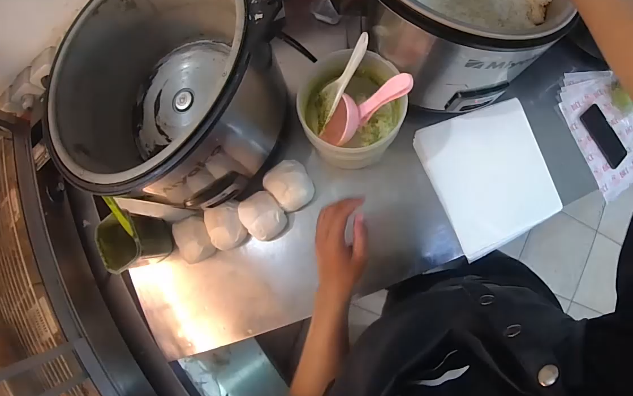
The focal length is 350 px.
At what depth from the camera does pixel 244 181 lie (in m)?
0.61

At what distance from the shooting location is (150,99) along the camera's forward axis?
625 millimetres

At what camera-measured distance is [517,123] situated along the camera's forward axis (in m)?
0.65

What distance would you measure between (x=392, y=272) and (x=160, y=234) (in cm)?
48.2

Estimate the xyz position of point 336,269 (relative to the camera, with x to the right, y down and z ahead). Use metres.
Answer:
(0.026, 0.100, 0.481)

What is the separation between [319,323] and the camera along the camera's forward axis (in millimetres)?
486

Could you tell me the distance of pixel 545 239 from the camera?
53.37 inches

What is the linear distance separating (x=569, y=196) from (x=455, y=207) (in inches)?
11.11

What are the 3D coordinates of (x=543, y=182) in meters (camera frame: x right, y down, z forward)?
(0.481, -0.033, 0.630)

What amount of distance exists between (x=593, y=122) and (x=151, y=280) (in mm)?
1105

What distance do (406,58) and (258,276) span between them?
1.602ft

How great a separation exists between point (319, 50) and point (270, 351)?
3.764ft

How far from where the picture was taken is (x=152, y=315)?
70.0cm

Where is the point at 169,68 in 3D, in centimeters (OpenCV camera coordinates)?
(-31.0, -24.6, 62.1)

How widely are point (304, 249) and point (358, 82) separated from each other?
1.097ft

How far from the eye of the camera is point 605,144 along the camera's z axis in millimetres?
618

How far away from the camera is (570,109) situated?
64.0 centimetres

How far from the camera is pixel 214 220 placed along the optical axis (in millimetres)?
657
